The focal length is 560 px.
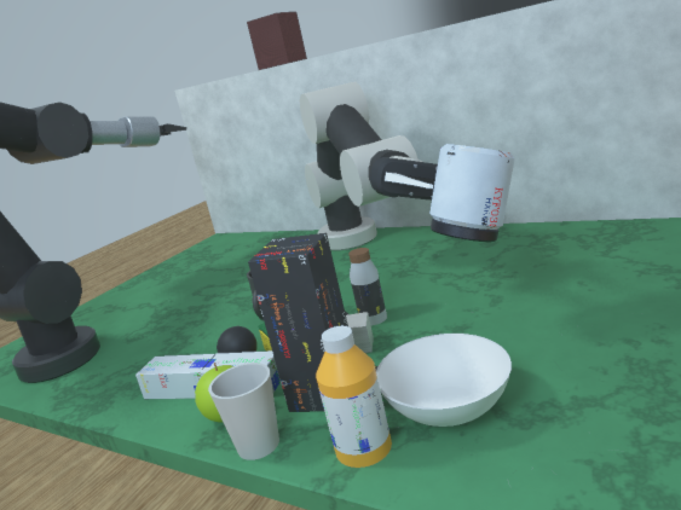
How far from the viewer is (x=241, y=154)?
1420 mm

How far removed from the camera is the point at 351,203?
3.910ft

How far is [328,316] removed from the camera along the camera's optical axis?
63.5cm

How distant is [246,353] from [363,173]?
0.341 meters

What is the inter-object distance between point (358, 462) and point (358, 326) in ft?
0.722

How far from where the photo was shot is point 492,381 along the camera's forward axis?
622mm

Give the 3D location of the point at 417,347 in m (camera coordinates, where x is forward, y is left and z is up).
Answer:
(0.675, -0.092, -0.109)

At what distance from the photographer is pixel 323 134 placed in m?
1.040

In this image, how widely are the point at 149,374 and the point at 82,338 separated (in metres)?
0.250

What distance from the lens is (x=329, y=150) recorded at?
1.097 meters

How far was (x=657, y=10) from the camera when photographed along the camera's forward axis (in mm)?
873

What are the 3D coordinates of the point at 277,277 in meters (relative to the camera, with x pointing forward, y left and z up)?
(0.614, 0.069, -0.024)

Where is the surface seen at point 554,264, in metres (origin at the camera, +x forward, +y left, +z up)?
(0.906, -0.343, -0.014)

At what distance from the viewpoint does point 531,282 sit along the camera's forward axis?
86.3 centimetres

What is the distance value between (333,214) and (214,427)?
604 millimetres

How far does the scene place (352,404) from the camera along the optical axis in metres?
0.543

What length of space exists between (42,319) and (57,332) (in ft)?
0.155

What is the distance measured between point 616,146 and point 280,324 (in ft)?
2.324
